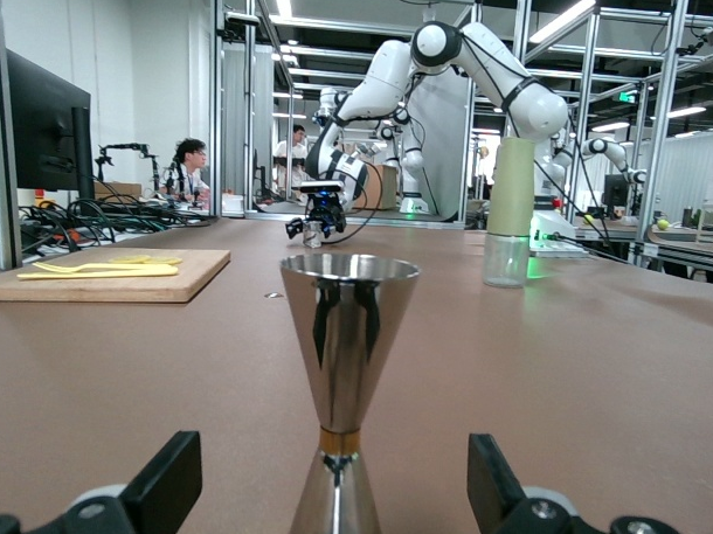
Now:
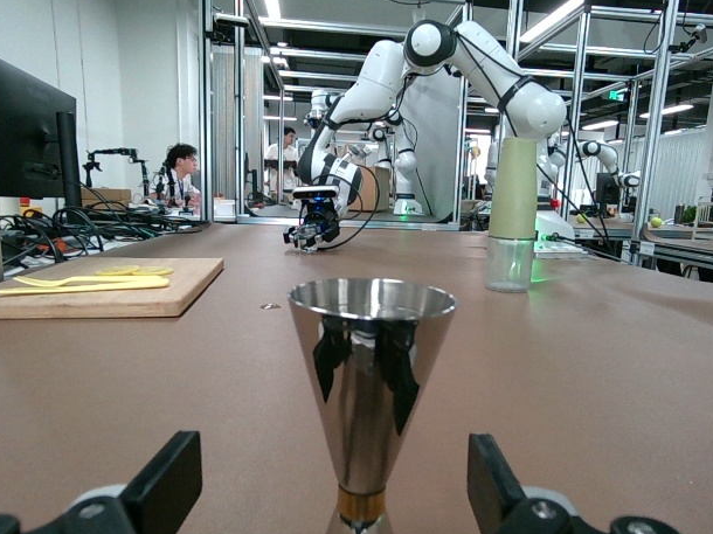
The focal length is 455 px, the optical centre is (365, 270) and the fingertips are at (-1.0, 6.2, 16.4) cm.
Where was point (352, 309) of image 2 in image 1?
[336, 277]
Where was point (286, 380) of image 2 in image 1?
[285, 359]
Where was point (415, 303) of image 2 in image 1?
[387, 271]
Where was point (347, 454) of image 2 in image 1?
[331, 398]
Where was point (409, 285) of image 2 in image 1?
[383, 260]
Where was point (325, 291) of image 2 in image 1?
[311, 262]
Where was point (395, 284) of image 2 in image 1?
[371, 259]
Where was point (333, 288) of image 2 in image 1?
[318, 260]
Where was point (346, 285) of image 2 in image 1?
[330, 259]
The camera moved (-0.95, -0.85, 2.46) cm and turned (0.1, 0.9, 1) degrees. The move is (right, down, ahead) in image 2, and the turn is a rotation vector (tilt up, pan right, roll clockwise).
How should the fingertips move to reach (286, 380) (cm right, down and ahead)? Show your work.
In image 1: (285, 359)
Lens distortion: small
Without the rotation = (285, 359) rotated by (-0.1, -0.9, -1) degrees = (279, 362)
Disparity in y = 362 - 380 = -18 px
Pixels from centre = 362 - 270 = 92 px
Depth = (focal length * move down - pixels from centre * move ahead) / disparity = (455 * (-0.85) - 92 * 2.46) / (-18) = (-386.75 - 226.32) / (-18) = -613.07 / (-18) = 34.1 cm
Right of the camera = (x - centre x) * depth / focal length = (286 - 365) * 34.1 / 455 = -5.9 cm
Down from the camera = (y - centre y) * depth / focal length = (380 - 270) * 34.1 / 455 = 8.2 cm
From the fingertips = (right, down, depth) - fingertips = (-5.9, 8.2, 34.1) - (-1.0, 6.2, 16.4) = (-4.9, 2.0, 17.7) cm
Would closing now pinch that exact spot? no
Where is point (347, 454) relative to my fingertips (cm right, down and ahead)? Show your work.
In image 1: (331, 398)
Lens distortion: small
Without the rotation = (331, 398) rotated by (-0.1, -0.9, -1) degrees = (326, 400)
Disparity in y = 400 - 454 = -54 px
Pixels from centre = 400 - 270 = 130 px
Depth = (focal length * move down - pixels from centre * move ahead) / disparity = (455 * (-0.85) - 130 * 2.46) / (-54) = (-386.75 - 319.8) / (-54) = -706.55 / (-54) = 13.1 cm
Right of the camera = (x - centre x) * depth / focal length = (347 - 365) * 13.1 / 455 = -0.5 cm
Down from the camera = (y - centre y) * depth / focal length = (454 - 270) * 13.1 / 455 = 5.3 cm
From the fingertips = (right, down, depth) - fingertips = (-0.5, 5.3, 13.1) - (-1.0, 6.2, 16.4) = (0.5, -0.9, -3.3) cm
Would closing now pinch that exact spot? maybe
